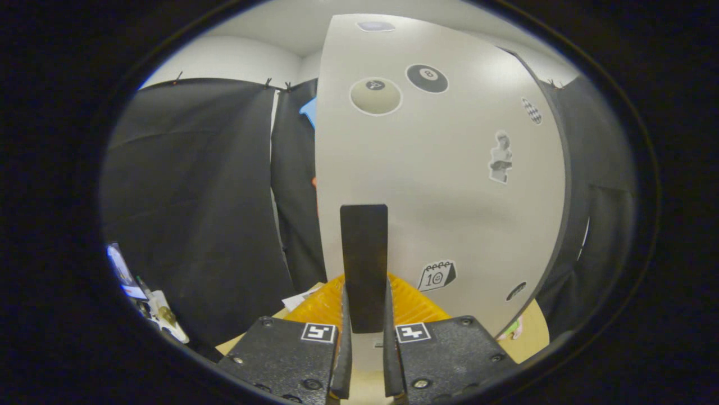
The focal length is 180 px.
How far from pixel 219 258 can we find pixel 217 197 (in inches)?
13.57

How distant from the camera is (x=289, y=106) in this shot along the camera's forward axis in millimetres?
934

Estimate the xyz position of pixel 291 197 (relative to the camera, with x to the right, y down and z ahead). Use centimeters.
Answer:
(-42.7, -5.0, 100.2)

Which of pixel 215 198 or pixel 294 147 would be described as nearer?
pixel 215 198

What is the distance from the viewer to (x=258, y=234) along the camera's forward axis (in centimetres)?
83.4

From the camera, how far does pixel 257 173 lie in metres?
0.836

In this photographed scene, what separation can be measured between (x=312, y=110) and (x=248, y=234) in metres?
0.873

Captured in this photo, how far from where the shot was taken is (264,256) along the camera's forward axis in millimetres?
846

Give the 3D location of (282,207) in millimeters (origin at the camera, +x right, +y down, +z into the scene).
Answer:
(-506, 23, 1030)

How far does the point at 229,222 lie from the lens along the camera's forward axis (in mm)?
707

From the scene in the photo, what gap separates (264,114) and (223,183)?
1.712ft

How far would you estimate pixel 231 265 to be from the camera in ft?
2.232

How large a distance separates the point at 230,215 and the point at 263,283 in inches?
18.38

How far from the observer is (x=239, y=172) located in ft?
2.458

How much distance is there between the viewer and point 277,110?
90.8cm

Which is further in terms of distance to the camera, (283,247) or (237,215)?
(283,247)

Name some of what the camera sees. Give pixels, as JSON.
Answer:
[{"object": "shoe cabinet door", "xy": [449, 185]}, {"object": "flat black handle", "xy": [364, 253]}, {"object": "small screen", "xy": [121, 270]}]
